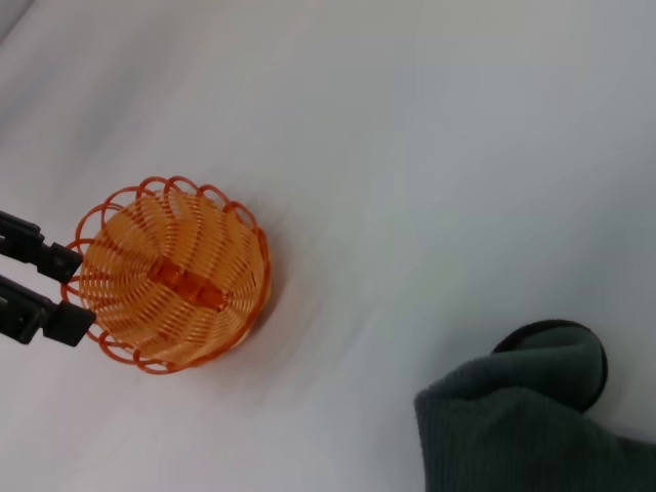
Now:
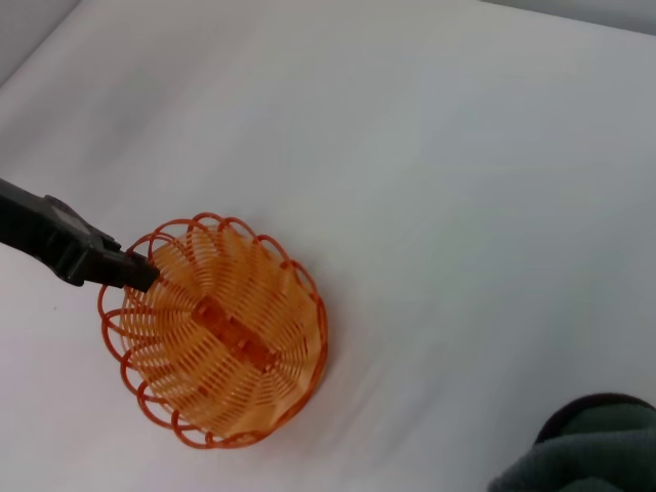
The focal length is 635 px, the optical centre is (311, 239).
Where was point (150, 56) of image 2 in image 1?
[100, 42]
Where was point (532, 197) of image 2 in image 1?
[471, 139]
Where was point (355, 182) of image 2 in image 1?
[305, 143]
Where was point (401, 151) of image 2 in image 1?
[346, 108]
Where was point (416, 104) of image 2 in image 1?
[358, 62]
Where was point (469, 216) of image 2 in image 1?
[414, 163]
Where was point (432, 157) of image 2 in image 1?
[375, 111]
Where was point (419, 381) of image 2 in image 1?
[375, 323]
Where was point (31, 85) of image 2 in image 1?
out of view
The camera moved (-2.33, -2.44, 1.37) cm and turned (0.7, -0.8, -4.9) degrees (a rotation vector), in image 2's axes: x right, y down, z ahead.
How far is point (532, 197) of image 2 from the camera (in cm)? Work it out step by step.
In image 1: (471, 139)
Lens distortion: small
Corrected for the turn = (471, 139) rotated by (-0.7, 0.8, 4.9) degrees = (488, 161)
Disparity in x = 488 − 532 = -44 px
Pixels from centre = 488 − 311 = 177 px
Depth = (focal length × move right − pixels from centre × move ahead) / disparity = (635 × (-2.33) − 177 × 1.37) / (-44) = (-1479.55 − 242.49) / (-44) = -1722.04 / (-44) = 39.1 cm
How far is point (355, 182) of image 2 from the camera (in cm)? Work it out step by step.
In image 1: (305, 143)
Lens distortion: small
Corrected for the turn = (305, 143) rotated by (-0.7, 0.8, 4.9) degrees = (322, 151)
Disparity in x = 322 − 355 = -33 px
Pixels from centre = 322 − 311 = 11 px
Depth = (focal length × move right − pixels from centre × move ahead) / disparity = (635 × (-2.33) − 11 × 1.37) / (-33) = (-1479.55 − 15.07) / (-33) = -1494.62 / (-33) = 45.3 cm
